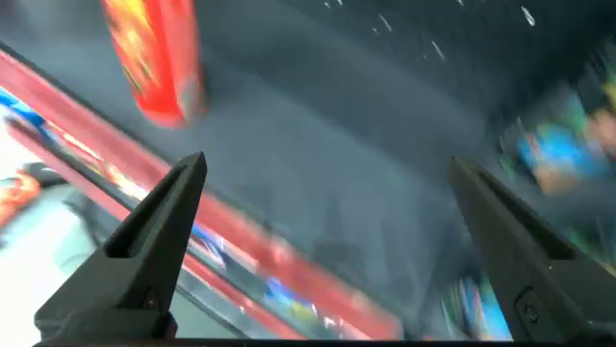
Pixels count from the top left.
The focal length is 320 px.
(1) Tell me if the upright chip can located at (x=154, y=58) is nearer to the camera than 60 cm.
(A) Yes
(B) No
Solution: A
